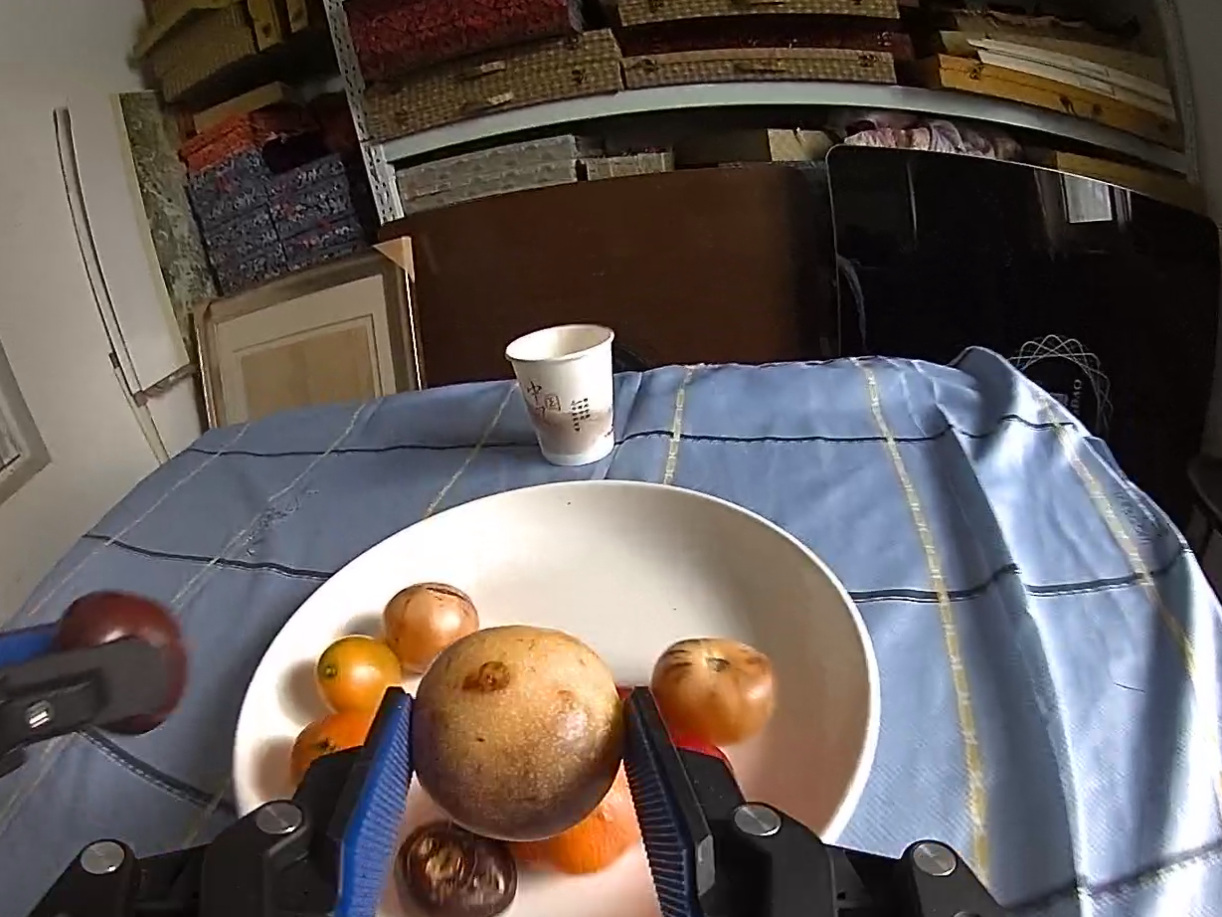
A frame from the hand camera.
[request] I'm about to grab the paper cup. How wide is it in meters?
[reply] 0.06 m.
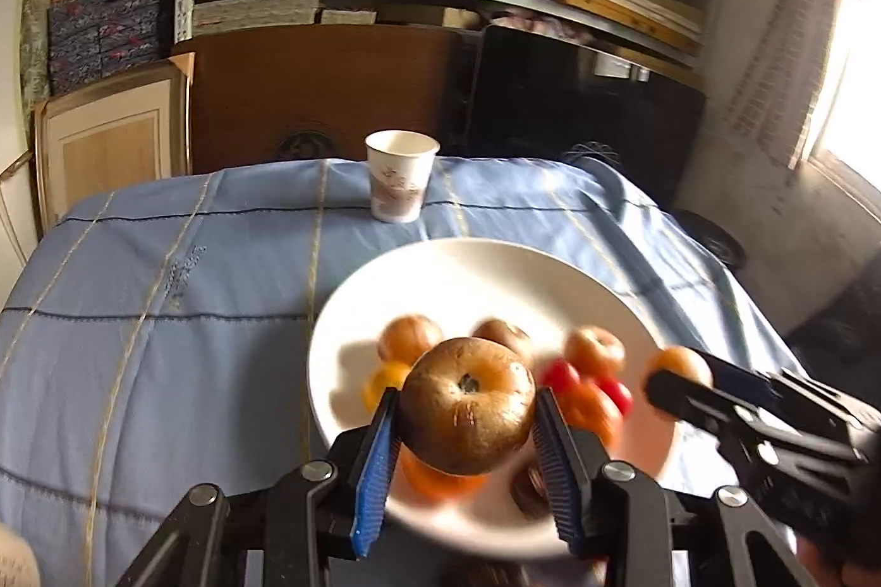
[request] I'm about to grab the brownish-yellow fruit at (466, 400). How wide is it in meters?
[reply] 0.04 m.
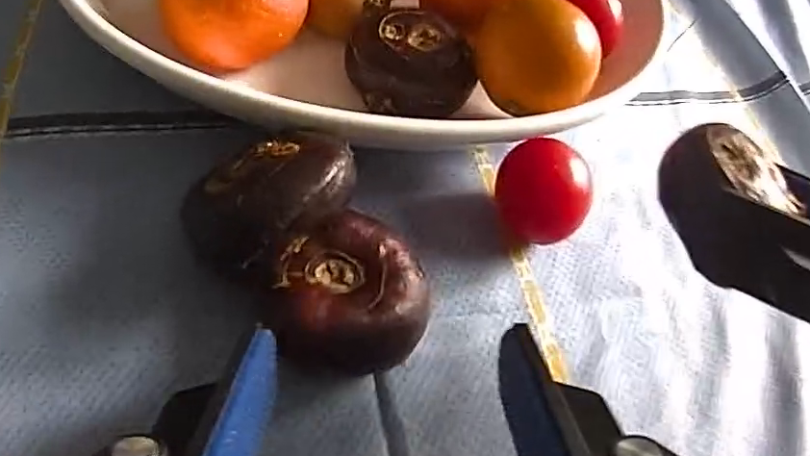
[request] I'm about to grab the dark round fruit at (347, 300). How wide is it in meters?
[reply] 0.04 m.
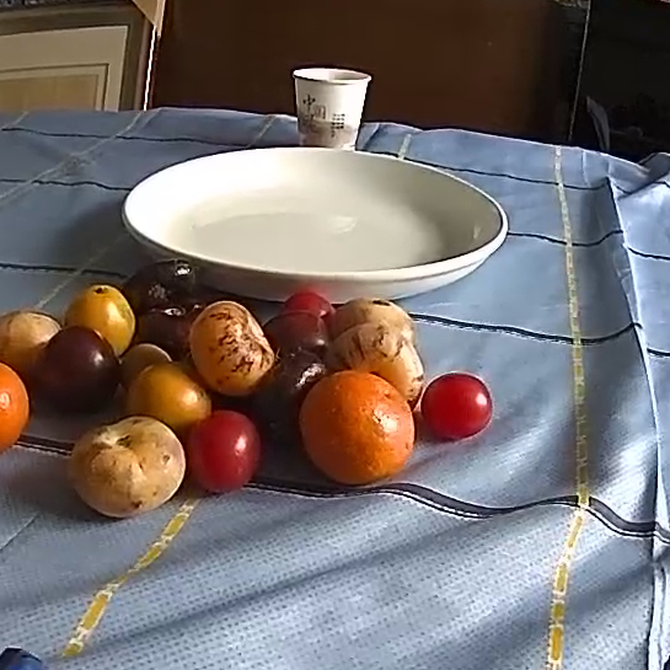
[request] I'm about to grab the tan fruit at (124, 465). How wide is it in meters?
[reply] 0.04 m.
